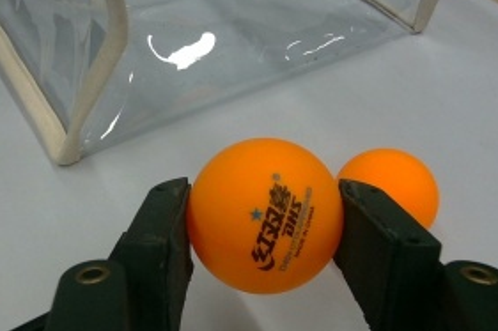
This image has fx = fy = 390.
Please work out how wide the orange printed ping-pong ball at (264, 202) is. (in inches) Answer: 1.2 inches.
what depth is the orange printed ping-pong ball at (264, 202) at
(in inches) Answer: 2.6 inches.
